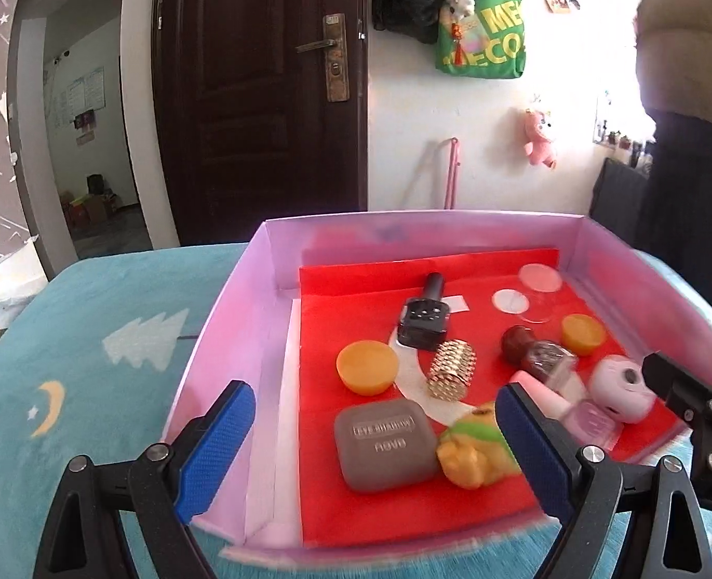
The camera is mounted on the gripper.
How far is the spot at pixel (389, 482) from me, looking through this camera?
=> 12.6 cm
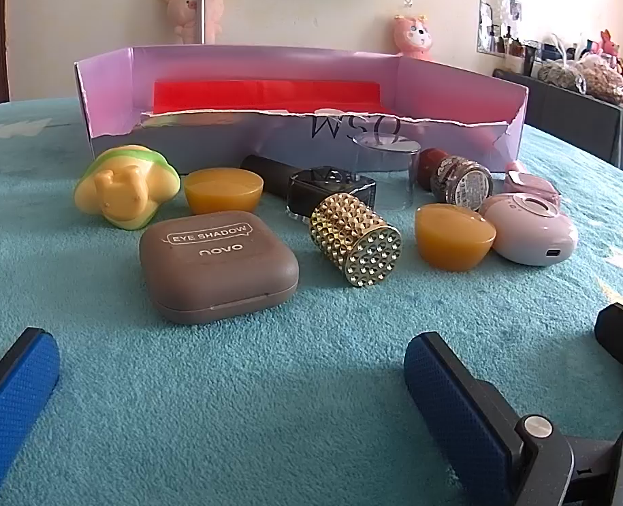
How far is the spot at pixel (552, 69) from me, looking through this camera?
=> 126.0 cm
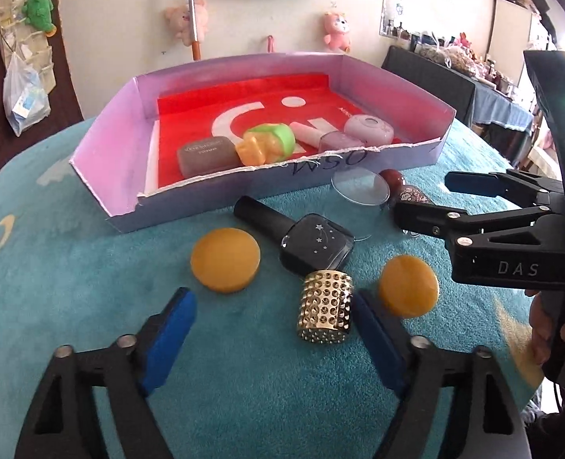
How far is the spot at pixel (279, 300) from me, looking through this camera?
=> 12.5 cm
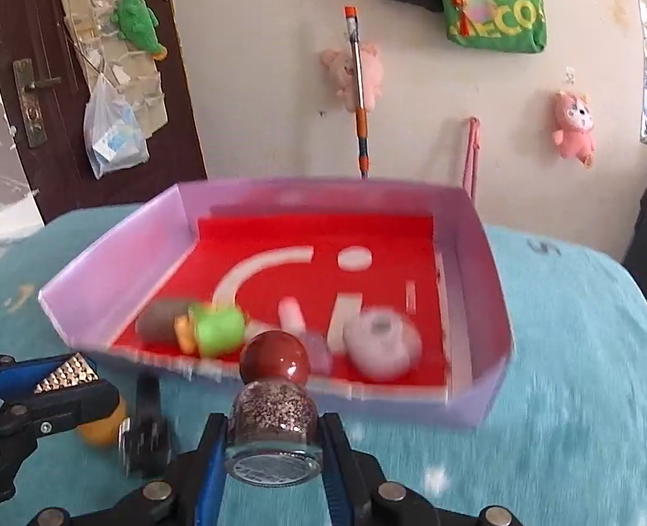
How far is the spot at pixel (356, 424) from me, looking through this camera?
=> 19.0 cm
